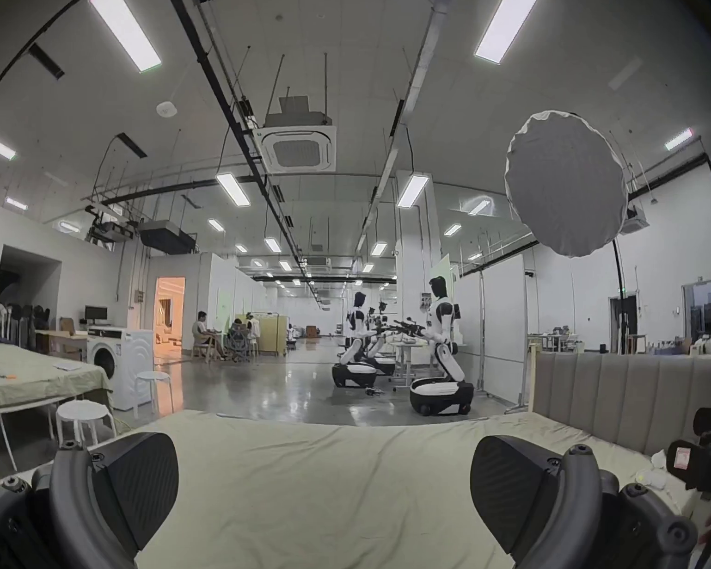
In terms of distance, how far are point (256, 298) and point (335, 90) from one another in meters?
6.196

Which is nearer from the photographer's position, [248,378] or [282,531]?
[282,531]

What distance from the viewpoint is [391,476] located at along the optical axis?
66.1cm

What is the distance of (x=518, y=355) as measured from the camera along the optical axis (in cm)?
265.7

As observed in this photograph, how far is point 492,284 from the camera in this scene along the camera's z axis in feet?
11.153

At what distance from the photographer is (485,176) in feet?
22.410

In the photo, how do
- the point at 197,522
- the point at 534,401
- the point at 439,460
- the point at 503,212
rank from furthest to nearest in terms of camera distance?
the point at 503,212, the point at 534,401, the point at 439,460, the point at 197,522

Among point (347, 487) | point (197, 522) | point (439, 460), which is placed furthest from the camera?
point (439, 460)

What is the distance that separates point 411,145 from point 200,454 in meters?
6.889

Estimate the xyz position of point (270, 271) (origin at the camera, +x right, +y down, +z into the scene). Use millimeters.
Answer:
(-2902, -486, 8711)

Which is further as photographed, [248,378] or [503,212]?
[503,212]

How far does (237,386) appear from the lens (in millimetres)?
3788

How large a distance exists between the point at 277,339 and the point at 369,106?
21.474ft

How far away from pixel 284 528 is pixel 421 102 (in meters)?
6.055

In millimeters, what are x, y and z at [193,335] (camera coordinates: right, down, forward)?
(-4514, 1366, 6270)

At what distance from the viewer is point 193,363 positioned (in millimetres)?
5322

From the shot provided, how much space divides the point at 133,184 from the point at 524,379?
991.4 centimetres

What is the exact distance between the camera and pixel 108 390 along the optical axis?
4.015ft

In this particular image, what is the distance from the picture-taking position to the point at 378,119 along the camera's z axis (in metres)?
5.072

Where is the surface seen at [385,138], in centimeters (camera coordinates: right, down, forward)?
(77.9, -348.9, 568.1)

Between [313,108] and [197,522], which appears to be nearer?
[197,522]

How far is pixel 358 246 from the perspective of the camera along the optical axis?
888.8 cm

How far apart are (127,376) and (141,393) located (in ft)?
0.747
